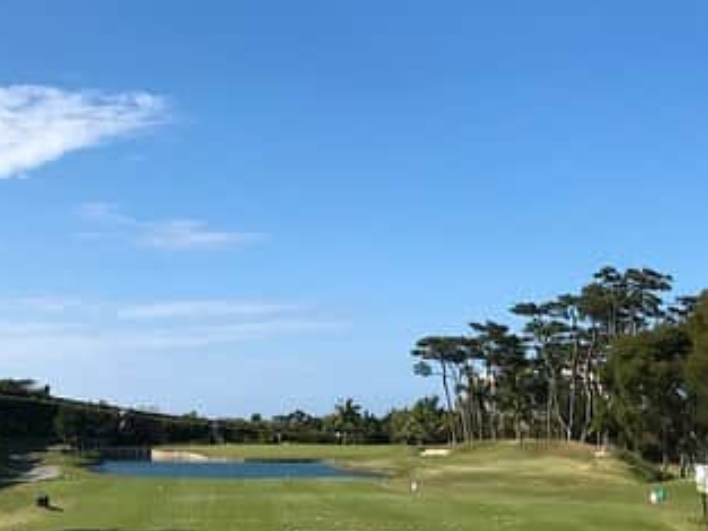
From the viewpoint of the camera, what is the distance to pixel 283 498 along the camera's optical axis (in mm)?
62930

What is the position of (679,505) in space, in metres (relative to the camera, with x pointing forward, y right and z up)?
(64.73, 18.65, -13.86)

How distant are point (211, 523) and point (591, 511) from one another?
20723 millimetres

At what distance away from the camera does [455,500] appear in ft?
210

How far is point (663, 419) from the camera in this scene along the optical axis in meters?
57.7

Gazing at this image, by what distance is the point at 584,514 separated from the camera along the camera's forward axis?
178ft

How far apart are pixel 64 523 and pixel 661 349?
30613 mm

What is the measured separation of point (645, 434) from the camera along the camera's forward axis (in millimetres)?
61347

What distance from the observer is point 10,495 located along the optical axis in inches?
2722

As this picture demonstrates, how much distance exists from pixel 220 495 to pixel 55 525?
734 inches

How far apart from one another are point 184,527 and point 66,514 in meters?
12.3

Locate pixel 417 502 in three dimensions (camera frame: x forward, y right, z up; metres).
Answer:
(60.74, 3.40, -13.26)

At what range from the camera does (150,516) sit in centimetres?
5019

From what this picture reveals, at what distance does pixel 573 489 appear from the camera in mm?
80548

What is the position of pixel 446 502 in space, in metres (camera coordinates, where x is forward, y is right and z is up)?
(61.48, 5.08, -13.38)

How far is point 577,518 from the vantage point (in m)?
51.3
